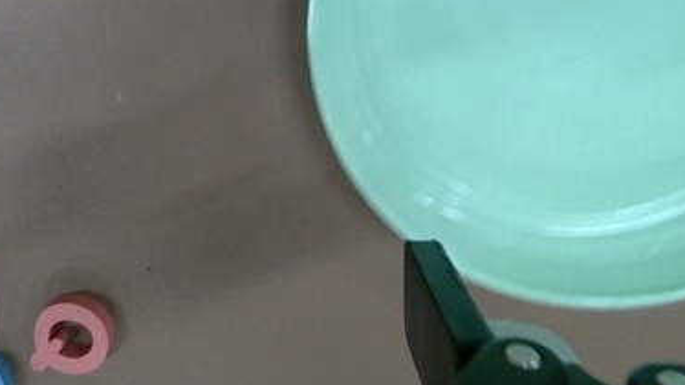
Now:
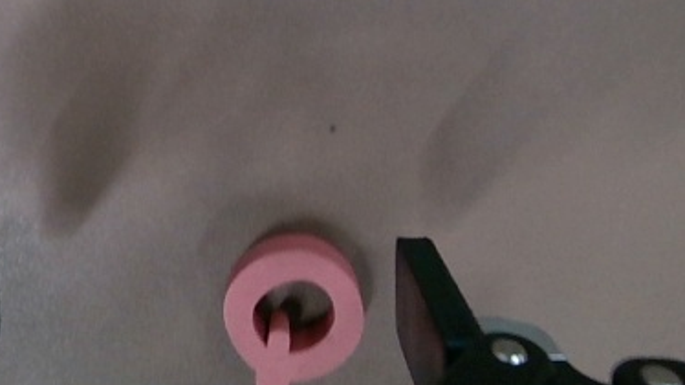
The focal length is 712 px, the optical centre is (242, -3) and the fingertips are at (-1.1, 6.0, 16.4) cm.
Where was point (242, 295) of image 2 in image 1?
[52, 313]
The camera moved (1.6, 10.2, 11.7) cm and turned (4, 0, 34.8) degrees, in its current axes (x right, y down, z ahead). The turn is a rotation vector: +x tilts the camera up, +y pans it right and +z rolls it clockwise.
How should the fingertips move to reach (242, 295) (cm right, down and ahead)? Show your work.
Same point in image 1: (52, 313)
Lens distortion: small
With the camera's turn undone = (52, 313) rotated by (-4, 0, -34.8) degrees = (282, 427)
Disparity in y = 427 − 295 = 132 px
Pixels from centre = 427 − (-3) = 430 px
Depth = (focal length × move down − pixels from centre × move ahead) ÷ disparity = (712 × 10.2 − 430 × 11.7) ÷ 132 = (7262.4 − 5031) ÷ 132 = 2231.4 ÷ 132 = 16.9 cm
Right of the camera = (x − centre x) × depth ÷ focal length = (242 − 242) × 16.9 ÷ 712 = 0.0 cm
Down from the camera = (y − centre y) × depth ÷ focal length = (295 − (-3)) × 16.9 ÷ 712 = 7.1 cm
Offset = (right, down, depth) − fingertips = (0.0, 7.1, 16.9) − (-1.1, 6.0, 16.4) = (1.1, 1.1, 0.5) cm
Is that point where the fingertips would close? maybe
